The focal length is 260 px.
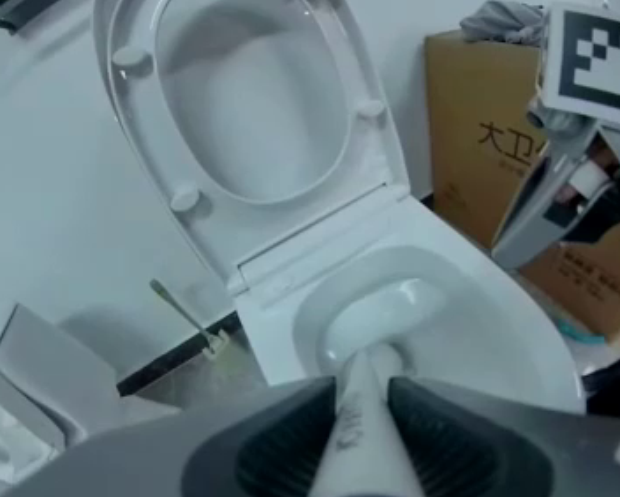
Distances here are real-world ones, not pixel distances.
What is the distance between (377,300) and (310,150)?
0.318m

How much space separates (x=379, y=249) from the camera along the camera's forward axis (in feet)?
1.415

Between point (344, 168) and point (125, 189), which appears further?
point (125, 189)

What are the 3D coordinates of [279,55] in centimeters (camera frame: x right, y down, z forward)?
(-5.6, -29.3, 35.8)

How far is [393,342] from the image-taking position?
21.61 inches

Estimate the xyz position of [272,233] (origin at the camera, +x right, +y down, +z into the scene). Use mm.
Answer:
(-62, -24, 439)

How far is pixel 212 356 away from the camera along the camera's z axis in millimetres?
809

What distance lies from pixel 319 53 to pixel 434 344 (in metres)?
0.570

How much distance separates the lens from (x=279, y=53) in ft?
1.170

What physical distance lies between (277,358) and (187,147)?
0.303 meters

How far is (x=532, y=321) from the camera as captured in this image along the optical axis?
10.07 inches

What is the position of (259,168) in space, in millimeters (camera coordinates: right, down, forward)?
(-84, -131, 430)

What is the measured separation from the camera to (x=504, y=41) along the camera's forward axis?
1.298ft

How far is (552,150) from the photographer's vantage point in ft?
0.457

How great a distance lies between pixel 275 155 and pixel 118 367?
37.24 inches

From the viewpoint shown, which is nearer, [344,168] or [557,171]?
[557,171]

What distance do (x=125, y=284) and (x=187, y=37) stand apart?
652 mm

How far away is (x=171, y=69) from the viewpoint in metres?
0.323

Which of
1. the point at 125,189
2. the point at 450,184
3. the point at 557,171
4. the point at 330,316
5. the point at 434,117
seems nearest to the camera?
the point at 557,171

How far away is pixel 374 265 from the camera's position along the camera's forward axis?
17.78 inches

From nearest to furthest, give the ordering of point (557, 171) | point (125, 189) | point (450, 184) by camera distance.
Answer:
point (557, 171) → point (125, 189) → point (450, 184)

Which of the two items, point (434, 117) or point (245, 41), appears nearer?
point (245, 41)

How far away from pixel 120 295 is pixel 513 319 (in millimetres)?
920
